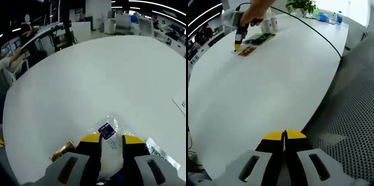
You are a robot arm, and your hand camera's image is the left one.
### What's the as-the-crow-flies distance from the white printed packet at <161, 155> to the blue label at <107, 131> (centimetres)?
11.3 centimetres

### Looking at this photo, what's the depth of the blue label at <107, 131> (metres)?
0.122 metres

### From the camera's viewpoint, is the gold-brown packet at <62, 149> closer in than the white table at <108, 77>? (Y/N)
Y

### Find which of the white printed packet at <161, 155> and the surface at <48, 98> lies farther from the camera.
the surface at <48, 98>

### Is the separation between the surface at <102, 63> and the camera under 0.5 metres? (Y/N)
Y

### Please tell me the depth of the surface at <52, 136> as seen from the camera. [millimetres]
127 millimetres

